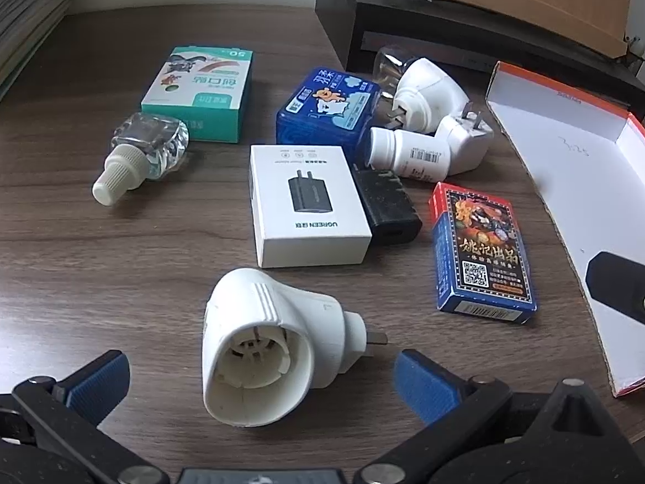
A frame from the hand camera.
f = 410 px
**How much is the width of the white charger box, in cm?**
around 6.0 cm

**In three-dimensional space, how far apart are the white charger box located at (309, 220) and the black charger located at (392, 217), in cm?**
around 5.1 cm

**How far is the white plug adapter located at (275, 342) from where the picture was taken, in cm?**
around 14.5 cm

